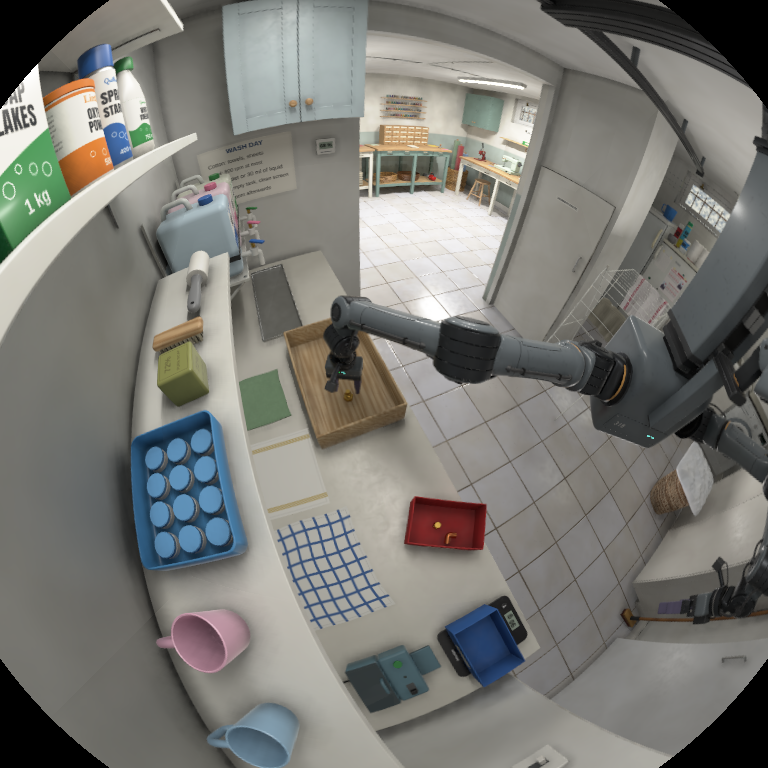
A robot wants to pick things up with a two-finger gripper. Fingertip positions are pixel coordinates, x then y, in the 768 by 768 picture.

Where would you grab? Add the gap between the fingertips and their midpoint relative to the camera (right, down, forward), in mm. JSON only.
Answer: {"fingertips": [[184, 287], [211, 275]], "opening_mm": 71, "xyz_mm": [-419, -231, 517]}

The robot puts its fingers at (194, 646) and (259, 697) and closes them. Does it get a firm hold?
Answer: No

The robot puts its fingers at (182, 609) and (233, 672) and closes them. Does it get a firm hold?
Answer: Yes

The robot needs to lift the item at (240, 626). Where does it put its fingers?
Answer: [[180, 612], [237, 672]]

